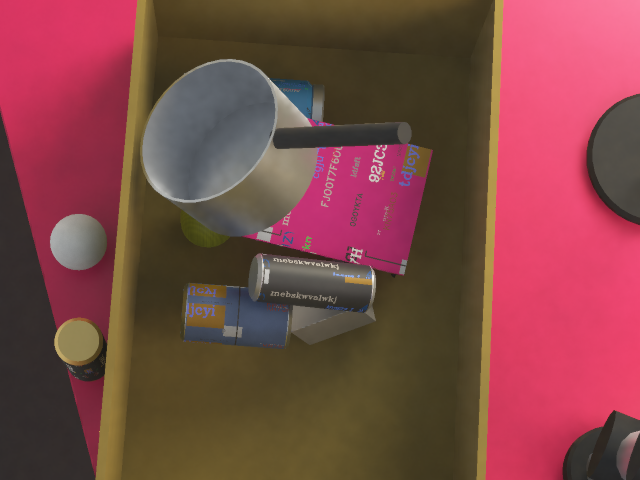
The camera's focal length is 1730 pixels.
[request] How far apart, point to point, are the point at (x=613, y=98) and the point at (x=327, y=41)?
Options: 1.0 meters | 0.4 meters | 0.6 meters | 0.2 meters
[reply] 0.4 meters
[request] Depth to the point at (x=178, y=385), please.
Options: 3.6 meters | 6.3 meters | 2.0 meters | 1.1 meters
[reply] 2.0 meters
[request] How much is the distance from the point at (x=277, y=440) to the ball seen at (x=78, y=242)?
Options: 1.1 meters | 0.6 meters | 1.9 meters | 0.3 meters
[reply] 0.3 meters
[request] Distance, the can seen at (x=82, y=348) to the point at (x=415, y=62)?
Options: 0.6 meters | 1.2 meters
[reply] 0.6 meters
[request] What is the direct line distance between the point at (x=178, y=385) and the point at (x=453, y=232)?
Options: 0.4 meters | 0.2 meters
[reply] 0.4 meters
